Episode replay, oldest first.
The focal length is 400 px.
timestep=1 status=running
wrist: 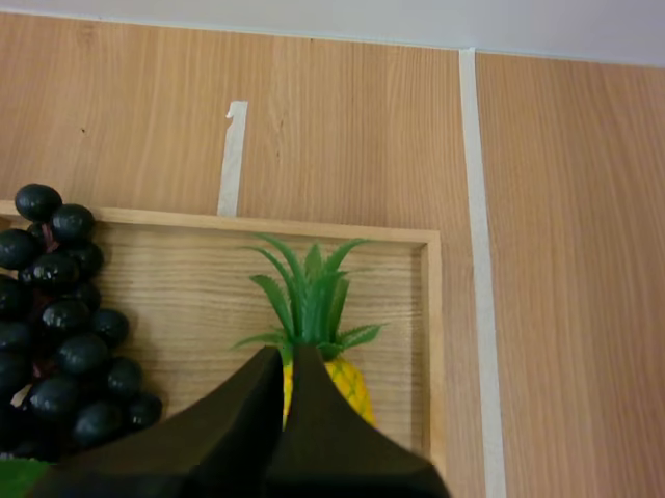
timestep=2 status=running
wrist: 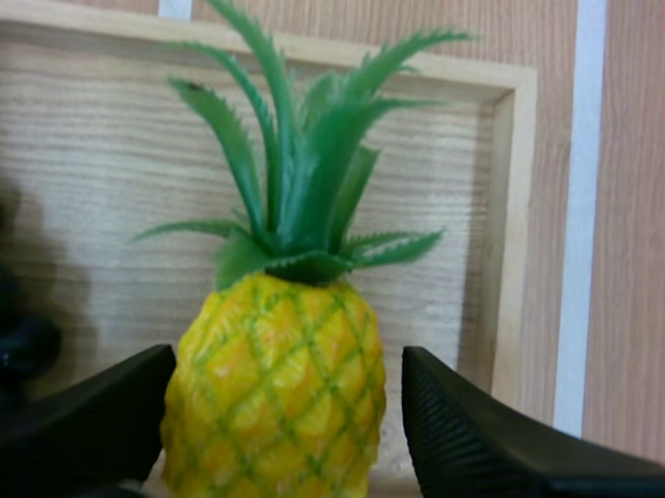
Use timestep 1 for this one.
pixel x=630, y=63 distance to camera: 12 in.
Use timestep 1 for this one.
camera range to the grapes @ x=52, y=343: 7 in.
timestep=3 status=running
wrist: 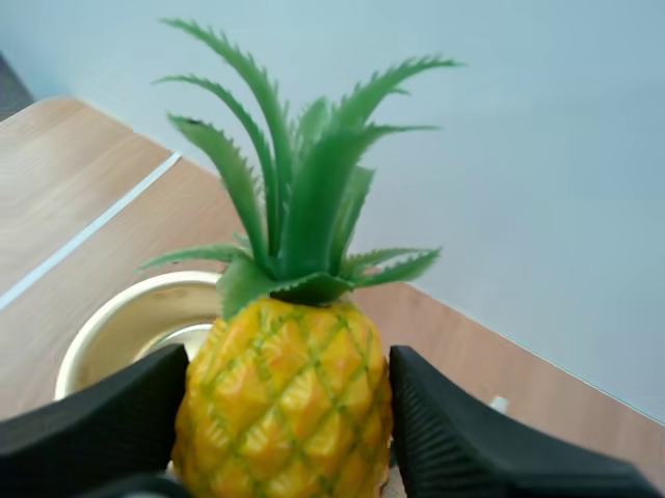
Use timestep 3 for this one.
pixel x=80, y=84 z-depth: 20 in.
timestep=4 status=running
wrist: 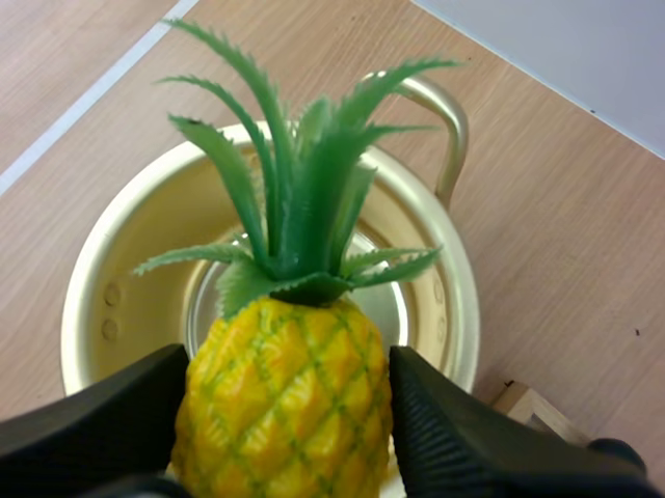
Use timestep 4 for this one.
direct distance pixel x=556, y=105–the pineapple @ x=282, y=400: 9 in.
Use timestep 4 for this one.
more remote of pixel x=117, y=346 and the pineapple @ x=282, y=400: Pixel x=117, y=346.
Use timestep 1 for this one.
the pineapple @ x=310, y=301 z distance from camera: 7 in.
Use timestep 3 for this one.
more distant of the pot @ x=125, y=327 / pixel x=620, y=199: The pot @ x=125, y=327.
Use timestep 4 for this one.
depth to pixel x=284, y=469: 3 in.
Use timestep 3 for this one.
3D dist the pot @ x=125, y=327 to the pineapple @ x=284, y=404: 11 in.
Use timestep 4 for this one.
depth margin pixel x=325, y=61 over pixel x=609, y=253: 2 in.
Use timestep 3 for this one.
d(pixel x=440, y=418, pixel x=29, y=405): 16 in.
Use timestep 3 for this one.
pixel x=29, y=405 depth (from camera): 13 in.
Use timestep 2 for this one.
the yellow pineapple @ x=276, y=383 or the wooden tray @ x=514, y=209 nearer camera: The yellow pineapple.
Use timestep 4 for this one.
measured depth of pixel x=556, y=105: 9 in.
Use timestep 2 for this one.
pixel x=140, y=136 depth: 5 in.
